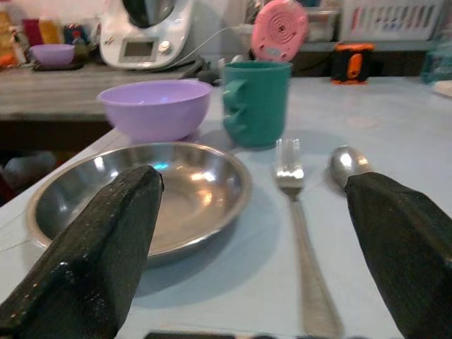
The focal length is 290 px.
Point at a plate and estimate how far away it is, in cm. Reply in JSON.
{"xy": [206, 180], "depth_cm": 26.8}
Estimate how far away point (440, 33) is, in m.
0.655
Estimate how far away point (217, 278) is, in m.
0.179
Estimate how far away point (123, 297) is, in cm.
7.0
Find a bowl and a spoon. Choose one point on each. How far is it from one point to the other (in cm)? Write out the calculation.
Bowl: pixel (159, 111), depth: about 31.1 cm
Spoon: pixel (404, 231), depth: about 7.0 cm
Difference across the image: about 13.9 cm
Depth difference = 31.1 - 7.0 = 24.1 cm
Total distance = sqrt(difference across the image^2 + depth difference^2) = sqrt(13.9^2 + 24.1^2) = 27.8 cm
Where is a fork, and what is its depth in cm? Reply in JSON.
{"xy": [320, 317], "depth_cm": 15.3}
